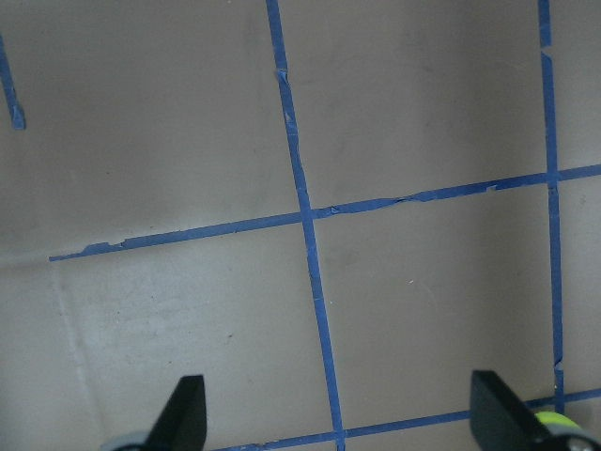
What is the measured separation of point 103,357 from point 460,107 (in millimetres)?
422

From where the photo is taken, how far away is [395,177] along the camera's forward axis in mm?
411

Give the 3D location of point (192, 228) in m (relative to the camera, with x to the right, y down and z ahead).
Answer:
(-0.105, 0.003, 0.415)

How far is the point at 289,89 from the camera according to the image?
39.2cm

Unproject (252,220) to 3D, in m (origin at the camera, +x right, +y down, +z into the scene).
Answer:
(-0.048, -0.005, 0.415)

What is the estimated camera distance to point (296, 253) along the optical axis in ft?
1.39

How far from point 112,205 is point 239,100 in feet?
0.51

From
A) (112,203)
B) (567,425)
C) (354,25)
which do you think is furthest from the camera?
(567,425)

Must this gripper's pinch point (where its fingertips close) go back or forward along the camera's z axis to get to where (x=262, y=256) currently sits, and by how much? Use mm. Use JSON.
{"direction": "forward", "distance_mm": 263}

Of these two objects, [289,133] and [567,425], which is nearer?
[289,133]

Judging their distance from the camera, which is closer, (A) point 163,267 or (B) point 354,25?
(B) point 354,25

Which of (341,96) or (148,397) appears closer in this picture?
(341,96)

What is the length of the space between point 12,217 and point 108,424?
23.1 cm

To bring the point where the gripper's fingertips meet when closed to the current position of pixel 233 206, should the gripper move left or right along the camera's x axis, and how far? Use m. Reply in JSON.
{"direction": "left", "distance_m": 0.077}

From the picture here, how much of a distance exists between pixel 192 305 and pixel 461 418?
307mm

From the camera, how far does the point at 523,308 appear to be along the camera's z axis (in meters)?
0.44

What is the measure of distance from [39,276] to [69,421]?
0.519 feet

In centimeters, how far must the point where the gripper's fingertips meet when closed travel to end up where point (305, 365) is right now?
30.0

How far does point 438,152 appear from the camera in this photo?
407 millimetres

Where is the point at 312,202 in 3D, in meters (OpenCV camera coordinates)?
(0.009, -0.022, 0.413)

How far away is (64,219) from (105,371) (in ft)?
0.52

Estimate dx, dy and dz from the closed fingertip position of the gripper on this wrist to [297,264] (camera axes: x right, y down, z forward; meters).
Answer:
(-0.017, -0.020, 0.265)

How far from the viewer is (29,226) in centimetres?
41.1

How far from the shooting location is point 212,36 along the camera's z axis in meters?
0.38

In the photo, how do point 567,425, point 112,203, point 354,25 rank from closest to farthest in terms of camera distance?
point 354,25 < point 112,203 < point 567,425

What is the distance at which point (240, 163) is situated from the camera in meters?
0.40

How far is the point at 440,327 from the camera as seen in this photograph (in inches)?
17.43
